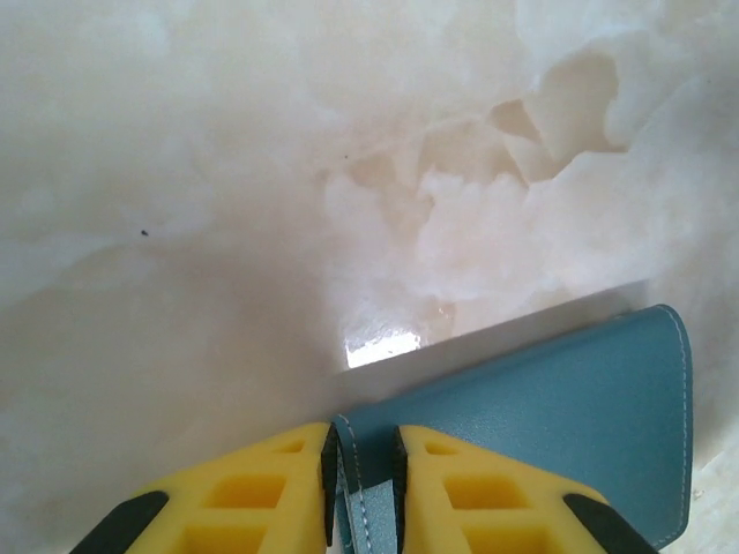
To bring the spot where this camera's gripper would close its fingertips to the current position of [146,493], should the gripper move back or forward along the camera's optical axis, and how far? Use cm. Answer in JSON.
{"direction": "back", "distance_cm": 3.0}

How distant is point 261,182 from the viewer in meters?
0.084

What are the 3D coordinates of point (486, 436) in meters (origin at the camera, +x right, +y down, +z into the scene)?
(0.029, 0.037, 0.107)

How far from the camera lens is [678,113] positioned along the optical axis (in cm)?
12.4

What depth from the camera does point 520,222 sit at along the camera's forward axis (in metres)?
0.111

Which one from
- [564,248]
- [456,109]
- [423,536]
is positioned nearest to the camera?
[423,536]

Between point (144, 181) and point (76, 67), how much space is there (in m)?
0.019

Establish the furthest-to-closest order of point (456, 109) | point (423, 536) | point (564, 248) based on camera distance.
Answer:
point (564, 248) → point (456, 109) → point (423, 536)

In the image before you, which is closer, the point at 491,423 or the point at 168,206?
the point at 168,206

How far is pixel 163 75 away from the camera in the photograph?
0.074 metres

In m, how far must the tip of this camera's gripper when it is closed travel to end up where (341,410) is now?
0.012

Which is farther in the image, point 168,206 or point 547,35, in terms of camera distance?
point 547,35

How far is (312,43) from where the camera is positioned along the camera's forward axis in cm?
8.2

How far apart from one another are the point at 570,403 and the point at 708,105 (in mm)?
94

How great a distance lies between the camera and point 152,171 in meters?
0.076

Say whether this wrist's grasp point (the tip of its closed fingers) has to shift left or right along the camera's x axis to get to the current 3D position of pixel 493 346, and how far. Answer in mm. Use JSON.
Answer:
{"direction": "right", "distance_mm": 33}

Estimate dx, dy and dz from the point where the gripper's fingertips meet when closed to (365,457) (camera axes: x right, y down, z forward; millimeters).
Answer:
(0, 3, 3)

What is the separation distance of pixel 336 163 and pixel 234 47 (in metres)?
0.027

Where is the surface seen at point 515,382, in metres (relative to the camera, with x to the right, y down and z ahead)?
(0.037, 0.024, 0.109)

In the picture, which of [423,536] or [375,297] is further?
[375,297]

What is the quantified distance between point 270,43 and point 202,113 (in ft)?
0.057

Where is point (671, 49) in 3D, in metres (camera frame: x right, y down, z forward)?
(0.081, -0.061, 0.118)

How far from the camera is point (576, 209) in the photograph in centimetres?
11.7

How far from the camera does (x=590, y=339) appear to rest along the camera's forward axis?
0.119m

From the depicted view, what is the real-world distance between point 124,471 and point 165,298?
0.115 ft

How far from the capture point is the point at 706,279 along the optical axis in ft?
0.487

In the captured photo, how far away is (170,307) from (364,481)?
2.13 inches
